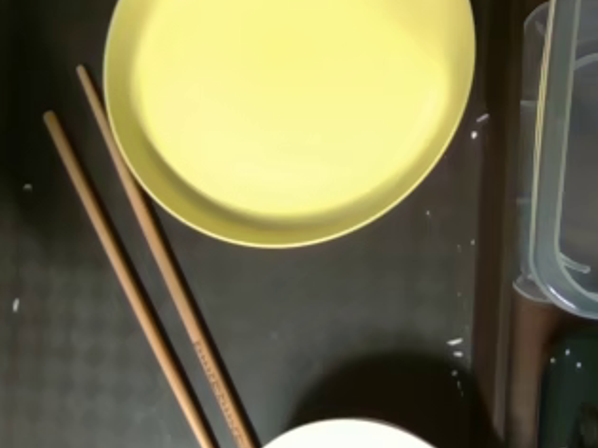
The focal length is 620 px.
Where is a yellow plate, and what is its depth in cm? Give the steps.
Location: (289, 42)
Opposite edges: (105, 67), (471, 67)
Size in the image = 471 - 105 = 366 px
Actual size: about 18.5 cm
Distance from the camera = focal length * actual size / size in the image = 620 * 18.5 / 366 = 31.3 cm
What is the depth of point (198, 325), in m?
0.32
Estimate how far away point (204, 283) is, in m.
0.33
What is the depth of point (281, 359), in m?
0.31
